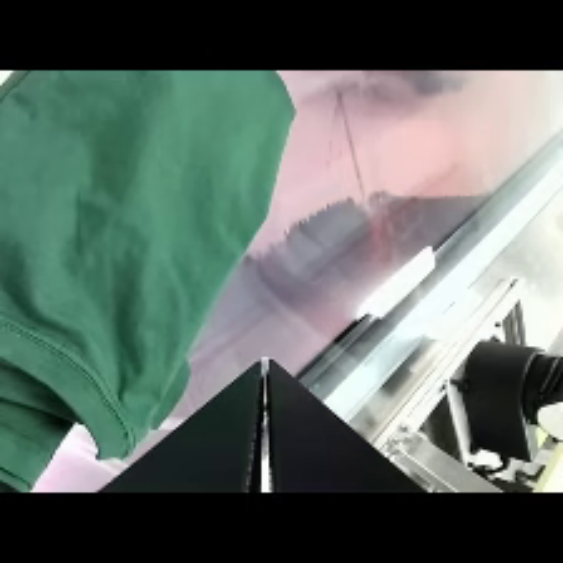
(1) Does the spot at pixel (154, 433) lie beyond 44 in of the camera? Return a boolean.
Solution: False
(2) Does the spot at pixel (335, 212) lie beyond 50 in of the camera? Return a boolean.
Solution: False
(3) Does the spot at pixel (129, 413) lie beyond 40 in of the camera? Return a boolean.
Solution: False
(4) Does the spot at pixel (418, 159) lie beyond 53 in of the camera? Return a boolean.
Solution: False
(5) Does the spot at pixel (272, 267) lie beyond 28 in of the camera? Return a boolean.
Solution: False
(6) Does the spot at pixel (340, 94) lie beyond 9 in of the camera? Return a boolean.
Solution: True
